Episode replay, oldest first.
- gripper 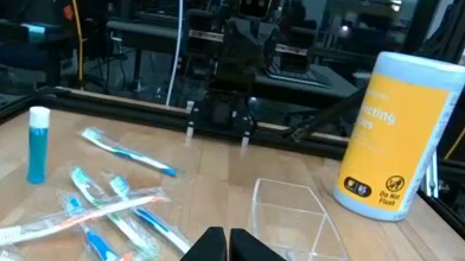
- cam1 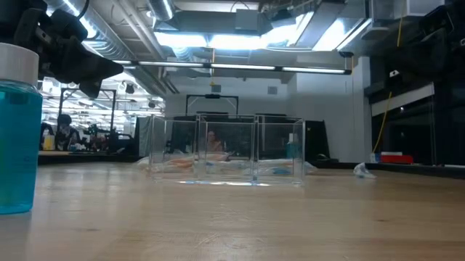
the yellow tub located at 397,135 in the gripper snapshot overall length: 21.4 centimeters
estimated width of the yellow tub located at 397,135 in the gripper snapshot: 10.3 centimeters
